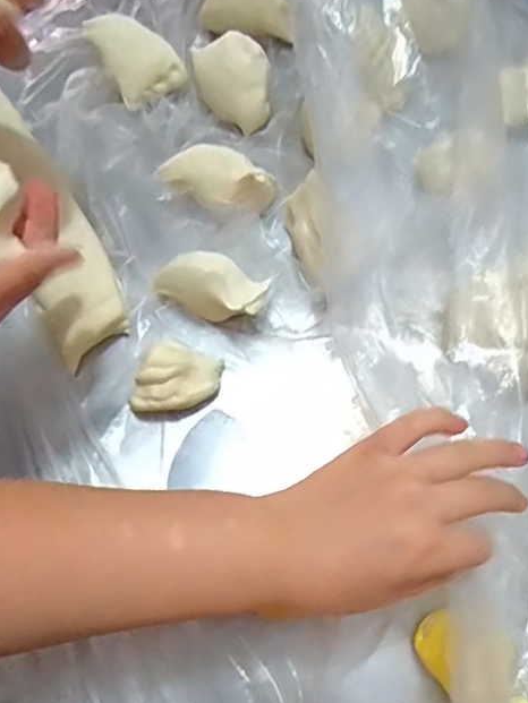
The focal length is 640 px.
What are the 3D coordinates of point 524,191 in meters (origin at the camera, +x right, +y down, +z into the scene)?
(0.183, -0.111, 0.453)

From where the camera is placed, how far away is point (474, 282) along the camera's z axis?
0.43m

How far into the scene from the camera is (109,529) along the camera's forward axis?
295 mm

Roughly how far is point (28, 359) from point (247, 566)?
26.5 cm

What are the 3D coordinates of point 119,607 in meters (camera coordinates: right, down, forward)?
(-0.065, 0.117, 0.287)

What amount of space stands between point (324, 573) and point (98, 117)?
16.17 inches

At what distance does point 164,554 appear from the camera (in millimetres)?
294

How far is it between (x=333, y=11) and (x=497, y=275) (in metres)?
0.19

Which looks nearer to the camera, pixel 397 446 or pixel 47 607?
pixel 47 607

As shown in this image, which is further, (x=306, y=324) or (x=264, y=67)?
(x=264, y=67)

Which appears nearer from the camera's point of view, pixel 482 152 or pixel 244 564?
pixel 244 564

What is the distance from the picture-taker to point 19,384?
1.597 ft

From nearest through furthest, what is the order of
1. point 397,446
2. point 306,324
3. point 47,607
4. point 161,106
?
point 47,607, point 397,446, point 306,324, point 161,106

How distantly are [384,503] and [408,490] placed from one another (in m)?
0.01

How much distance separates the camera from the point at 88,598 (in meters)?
0.28

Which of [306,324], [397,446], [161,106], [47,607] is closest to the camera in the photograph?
[47,607]

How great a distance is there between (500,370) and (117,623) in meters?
0.27

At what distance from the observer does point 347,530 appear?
0.996 feet

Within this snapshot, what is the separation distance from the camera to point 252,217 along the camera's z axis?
492 mm

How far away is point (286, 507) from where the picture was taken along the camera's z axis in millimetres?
320

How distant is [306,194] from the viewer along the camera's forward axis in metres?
0.49

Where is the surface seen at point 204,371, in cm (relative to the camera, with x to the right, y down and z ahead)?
(-4.2, 1.6, 46.7)

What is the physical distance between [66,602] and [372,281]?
0.899ft
